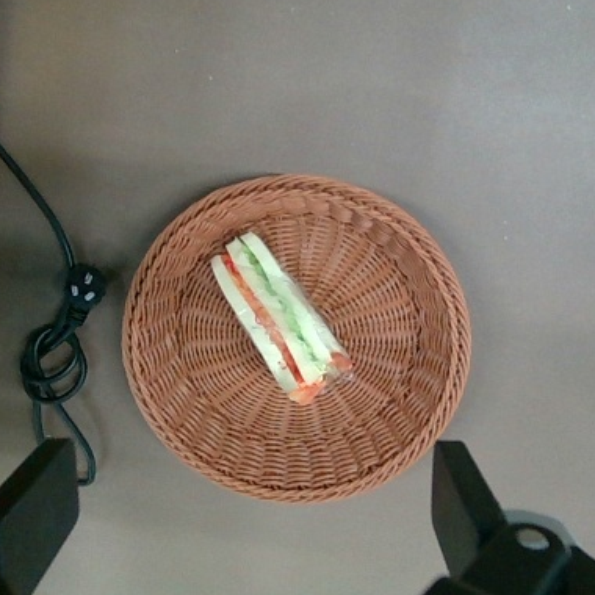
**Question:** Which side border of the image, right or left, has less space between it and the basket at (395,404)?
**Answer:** right

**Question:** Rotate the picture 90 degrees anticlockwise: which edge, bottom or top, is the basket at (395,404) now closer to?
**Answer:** top

